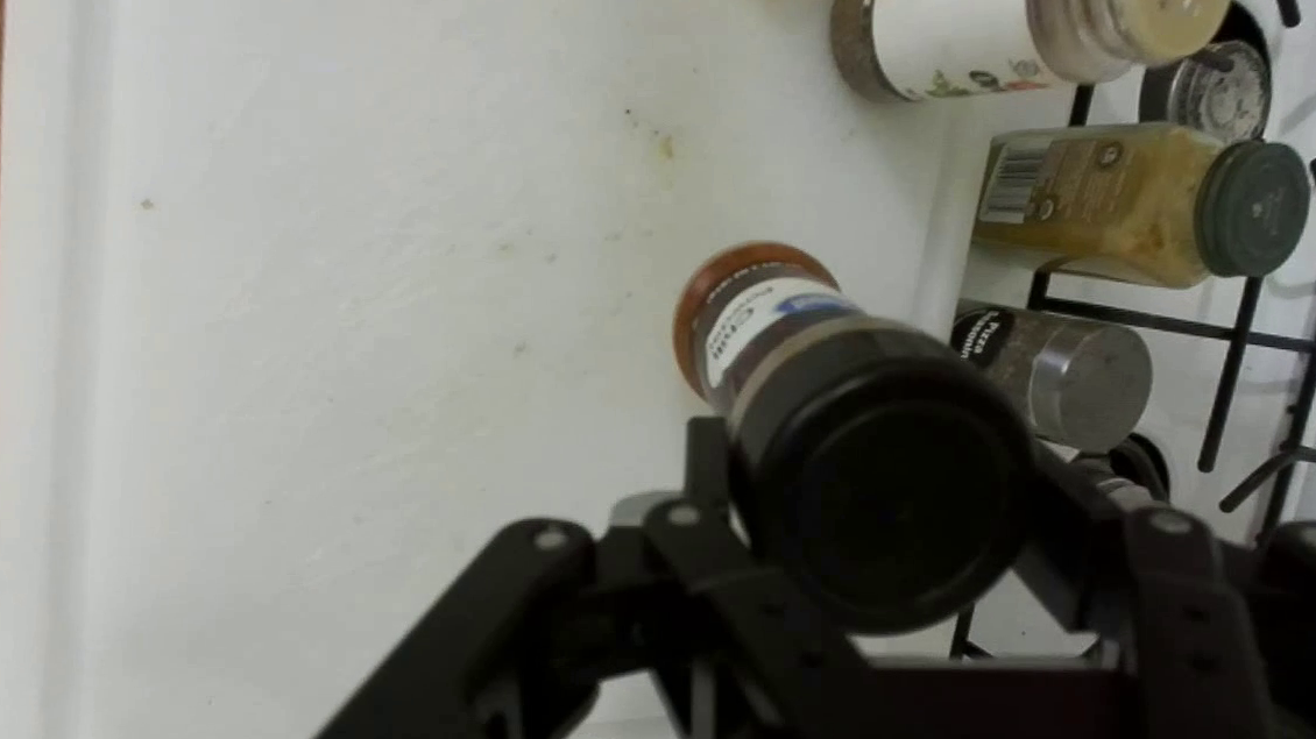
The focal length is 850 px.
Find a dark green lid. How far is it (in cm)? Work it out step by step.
Location: (1257, 191)
Edge pixels: (1253, 142), (1253, 276)
Apparent size = 276 - 142 = 134 px
True size ~ 4.2 cm
Distance from the camera = focal length * true size / apparent size = 850 * 4.2 / 134 = 26.6 cm
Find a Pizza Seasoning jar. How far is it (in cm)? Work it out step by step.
Location: (952, 28)
Edge pixels: (830, 30), (1216, 30)
Apparent size = 1216 - 830 = 386 px
True size ~ 10.8 cm
Distance from the camera = focal length * true size / apparent size = 850 * 10.8 / 386 = 23.8 cm
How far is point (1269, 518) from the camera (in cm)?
51.6
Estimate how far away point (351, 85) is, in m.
0.219
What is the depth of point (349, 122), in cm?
22.1
